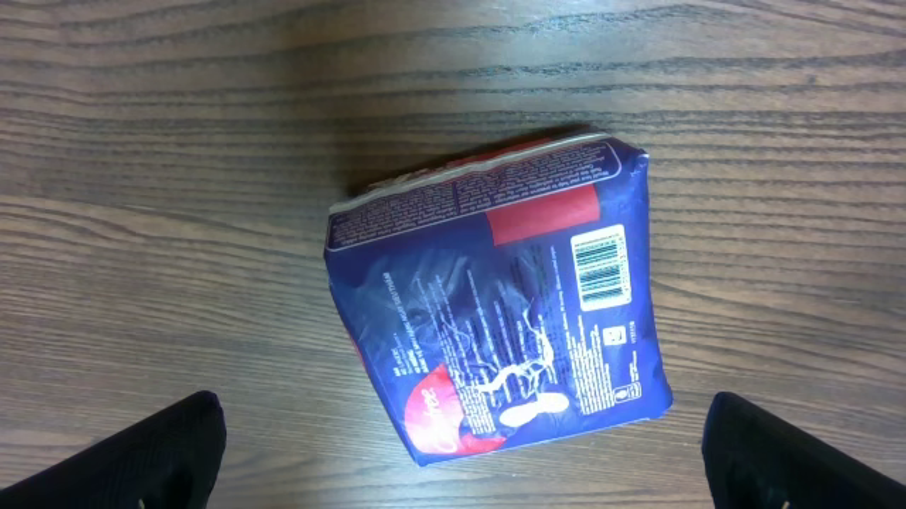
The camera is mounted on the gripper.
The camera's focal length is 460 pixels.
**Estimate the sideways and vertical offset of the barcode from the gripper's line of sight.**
0.051 m to the right and 0.005 m up

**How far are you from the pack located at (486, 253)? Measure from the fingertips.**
About 0.074 m

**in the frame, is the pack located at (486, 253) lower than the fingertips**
No

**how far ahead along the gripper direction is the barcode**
About 0.074 m

